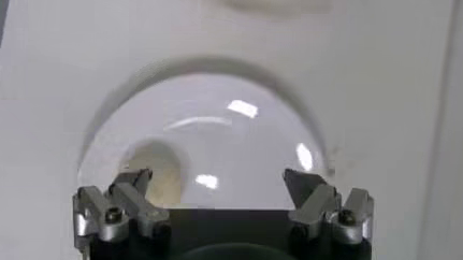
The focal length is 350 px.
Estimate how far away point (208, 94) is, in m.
0.431
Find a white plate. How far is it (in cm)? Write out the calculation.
Position in the image: (205, 121)
Edges: (96, 136), (318, 145)
Span in pixels = √((318 − 96)² + (145 − 136)²) = 222 px
Actual span ≈ 27.5 cm
Distance from the camera = focal length × actual span ÷ span in pixels = 350 × 27.5 ÷ 222 = 43.4 cm
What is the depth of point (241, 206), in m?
0.448
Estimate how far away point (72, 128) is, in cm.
42.9
